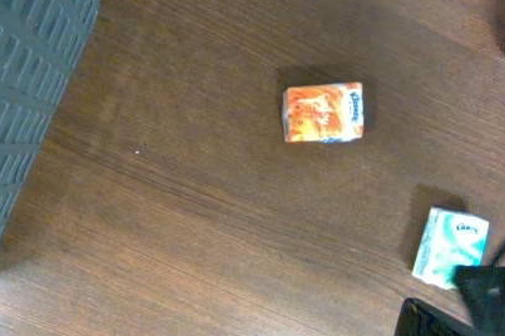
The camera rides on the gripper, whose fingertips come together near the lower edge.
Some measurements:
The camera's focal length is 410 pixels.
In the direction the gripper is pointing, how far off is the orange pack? Around 313 mm.
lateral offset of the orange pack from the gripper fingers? 122 mm right.
